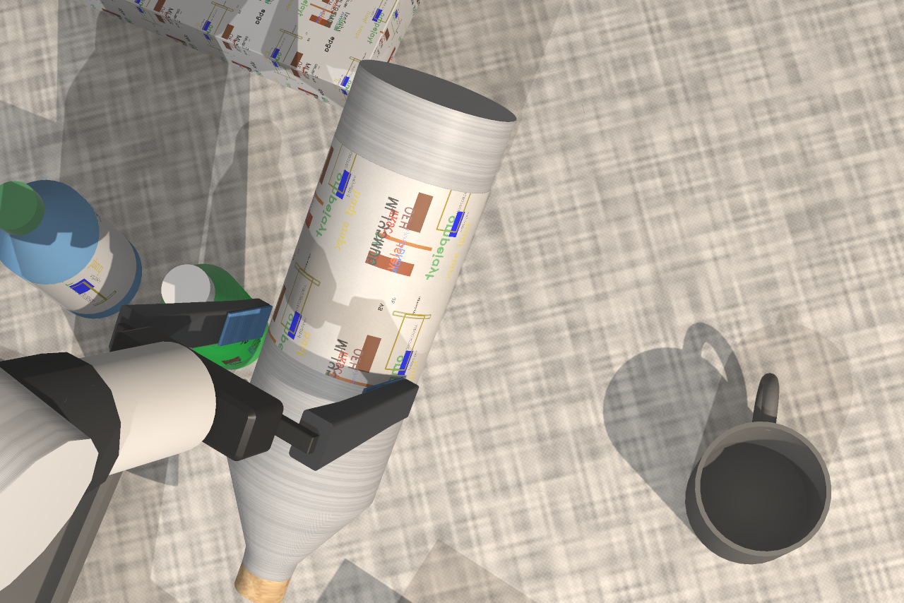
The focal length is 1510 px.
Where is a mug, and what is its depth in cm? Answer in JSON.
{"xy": [758, 487], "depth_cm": 98.3}
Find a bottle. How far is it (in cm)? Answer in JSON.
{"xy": [364, 296], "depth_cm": 78.5}
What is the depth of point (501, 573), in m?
0.987
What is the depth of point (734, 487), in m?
0.984
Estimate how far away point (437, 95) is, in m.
0.780
